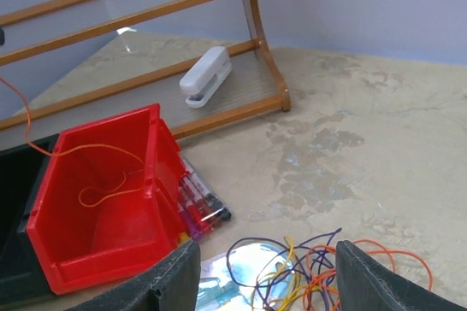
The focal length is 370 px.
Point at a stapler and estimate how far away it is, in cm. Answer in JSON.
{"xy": [209, 71], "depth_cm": 51.5}
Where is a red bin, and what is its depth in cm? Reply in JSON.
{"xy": [84, 231], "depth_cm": 39.7}
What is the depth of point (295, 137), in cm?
47.2
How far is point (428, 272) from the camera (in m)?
0.327
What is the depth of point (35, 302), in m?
0.379
